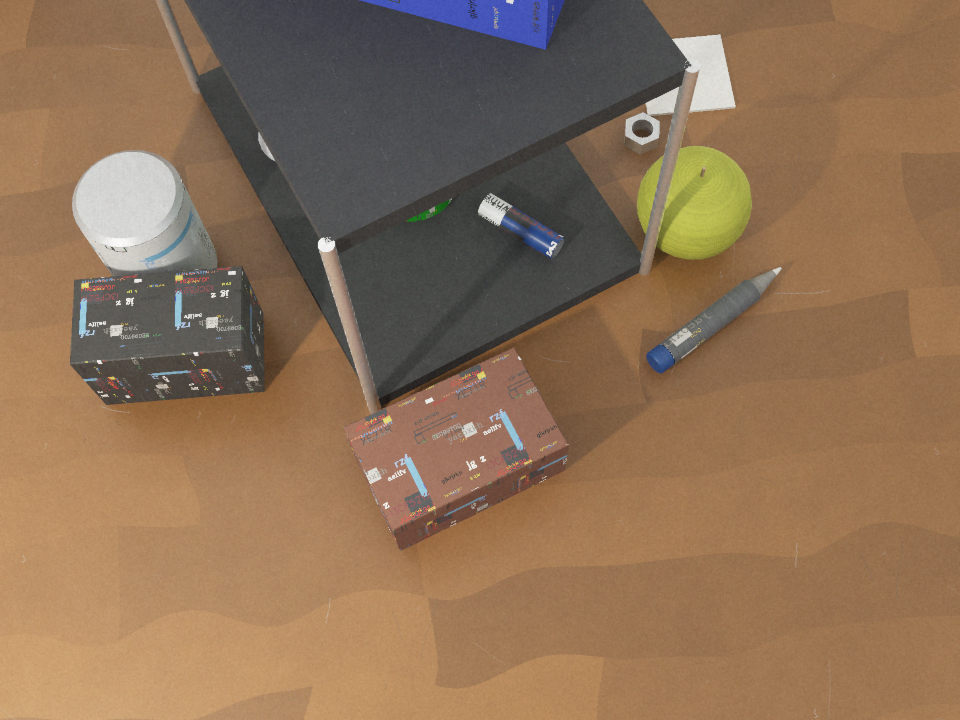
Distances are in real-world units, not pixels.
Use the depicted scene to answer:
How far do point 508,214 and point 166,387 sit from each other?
0.272 metres

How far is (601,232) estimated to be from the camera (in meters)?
0.879

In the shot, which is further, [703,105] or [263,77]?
[703,105]

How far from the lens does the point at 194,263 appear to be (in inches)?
33.12

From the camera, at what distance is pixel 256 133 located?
3.012ft

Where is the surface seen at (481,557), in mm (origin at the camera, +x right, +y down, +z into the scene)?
(1, 133, 804)

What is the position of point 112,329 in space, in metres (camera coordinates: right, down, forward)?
(-0.243, -0.020, 0.788)

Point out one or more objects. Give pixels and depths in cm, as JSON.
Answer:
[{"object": "battery", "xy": [521, 226], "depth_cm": 86.3}, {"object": "can", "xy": [141, 216], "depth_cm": 78.4}]

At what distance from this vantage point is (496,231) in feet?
2.892

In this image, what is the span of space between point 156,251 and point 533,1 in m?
0.319

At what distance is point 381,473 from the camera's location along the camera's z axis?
0.768 m

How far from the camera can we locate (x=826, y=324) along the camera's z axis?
86.4cm

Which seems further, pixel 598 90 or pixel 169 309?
pixel 169 309

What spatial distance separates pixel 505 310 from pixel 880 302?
27.4cm

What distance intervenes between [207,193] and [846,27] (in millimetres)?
526

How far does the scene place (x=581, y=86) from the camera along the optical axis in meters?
0.650

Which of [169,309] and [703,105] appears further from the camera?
[703,105]

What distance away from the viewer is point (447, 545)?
2.650 ft
